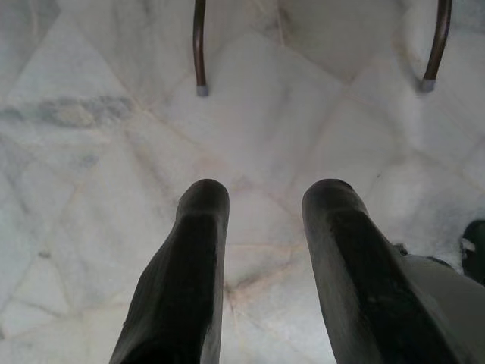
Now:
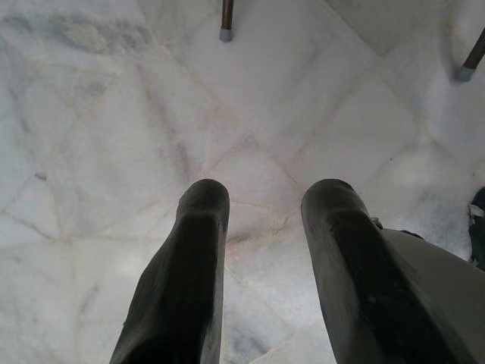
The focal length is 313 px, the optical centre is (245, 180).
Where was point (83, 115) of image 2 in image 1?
[79, 187]
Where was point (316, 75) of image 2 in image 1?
[292, 111]
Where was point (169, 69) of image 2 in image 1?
[154, 130]
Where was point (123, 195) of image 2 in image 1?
[127, 258]
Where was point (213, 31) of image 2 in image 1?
[190, 89]
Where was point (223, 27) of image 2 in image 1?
[198, 84]
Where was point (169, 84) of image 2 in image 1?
[157, 144]
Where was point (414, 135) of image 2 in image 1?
[395, 149]
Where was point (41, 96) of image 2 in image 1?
[37, 177]
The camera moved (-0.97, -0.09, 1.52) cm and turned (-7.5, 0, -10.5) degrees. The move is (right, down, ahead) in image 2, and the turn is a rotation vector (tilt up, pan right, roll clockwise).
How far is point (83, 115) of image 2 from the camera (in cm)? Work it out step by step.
Match in image 1: (79, 187)
Lens distortion: small
With the camera's turn undone = (79, 187) rotated by (7.5, 0, 10.5) degrees = (82, 115)
Parallax in x = 82 - 83 = -1 px, too small to triangulate
Depth by eye ≈ 71.0 cm
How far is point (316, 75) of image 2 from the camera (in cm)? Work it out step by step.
Match in image 1: (292, 111)
Lens distortion: small
With the camera's turn undone = (292, 111) rotated by (7.5, 0, 10.5) degrees = (310, 77)
Parallax in x = 310 - 316 = -6 px, too small to triangulate
Depth by eye ≈ 61.4 cm
